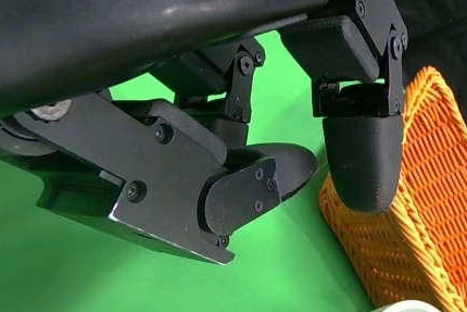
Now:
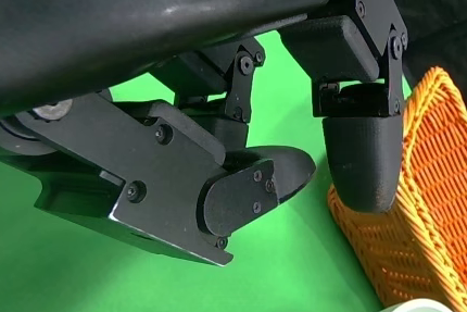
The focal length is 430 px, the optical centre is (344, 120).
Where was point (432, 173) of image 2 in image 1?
[425, 173]
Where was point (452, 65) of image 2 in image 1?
[446, 65]
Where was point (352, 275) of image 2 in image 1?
[343, 275]
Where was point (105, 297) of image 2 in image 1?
[91, 298]
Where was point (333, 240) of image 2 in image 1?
[325, 240]
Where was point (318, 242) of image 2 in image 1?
[309, 243]
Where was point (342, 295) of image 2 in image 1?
[333, 295]
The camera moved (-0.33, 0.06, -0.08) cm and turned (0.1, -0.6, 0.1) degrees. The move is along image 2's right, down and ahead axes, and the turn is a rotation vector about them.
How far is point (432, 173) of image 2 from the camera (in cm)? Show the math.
In image 1: (425, 173)
Lens distortion: small
Without the rotation = (425, 173) rotated by (-0.1, 0.6, -0.1) degrees = (430, 174)
Parallax in x = 430 − 432 = -2 px, too small to triangulate
Depth ≈ 44.4 cm
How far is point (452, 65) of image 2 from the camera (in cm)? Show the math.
In image 1: (446, 65)
Lens distortion: small
Without the rotation = (446, 65) rotated by (-0.1, 0.6, -0.1) degrees = (451, 65)
Parallax in x = 451 − 452 = -1 px, too small to triangulate
Depth ≈ 89.6 cm
